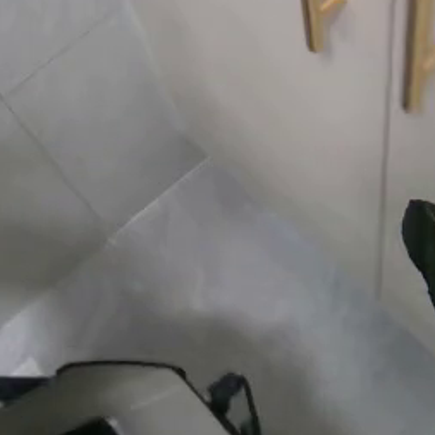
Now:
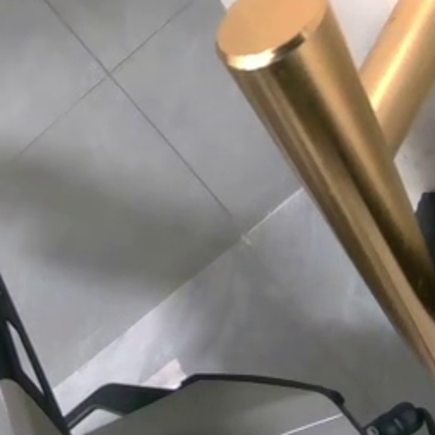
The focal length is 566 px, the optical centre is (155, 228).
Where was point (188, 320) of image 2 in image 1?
[60, 315]
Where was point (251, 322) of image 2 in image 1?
[118, 313]
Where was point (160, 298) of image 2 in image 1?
[34, 298]
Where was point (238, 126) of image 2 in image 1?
[107, 146]
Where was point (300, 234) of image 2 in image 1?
[156, 237]
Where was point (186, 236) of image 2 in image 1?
[61, 240]
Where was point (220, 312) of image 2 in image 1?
[90, 306]
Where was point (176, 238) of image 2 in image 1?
[52, 241]
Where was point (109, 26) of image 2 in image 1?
[4, 61]
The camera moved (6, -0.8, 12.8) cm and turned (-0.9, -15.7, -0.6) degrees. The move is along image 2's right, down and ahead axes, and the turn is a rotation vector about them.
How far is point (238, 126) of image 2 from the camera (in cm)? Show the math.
Same point in image 1: (107, 146)
Lens distortion: small
With the camera's turn undone = (107, 146) rotated by (0.9, 15.7, 0.6) degrees = (265, 136)
Disparity in x = 265 - 238 = 27 px
Pixels from centre = 265 - 155 = 110 px
Depth = (focal length · move right - pixels from centre · move ahead) / disparity = (566 · 6 - 110 · 12.8) / 27 = (3396 - 1408) / 27 = 1988 / 27 = 73.6 cm
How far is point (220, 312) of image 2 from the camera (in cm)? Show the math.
Same point in image 1: (90, 306)
Lens distortion: small
With the camera's turn undone = (90, 306) rotated by (0.9, 15.7, 0.6) degrees = (245, 297)
Disparity in x = 245 - 220 = 25 px
Pixels from centre = 245 - 155 = 90 px
Depth = (focal length · move right - pixels from centre · move ahead) / disparity = (566 · 6 - 90 · 12.8) / 25 = (3396 - 1152) / 25 = 2244 / 25 = 89.8 cm
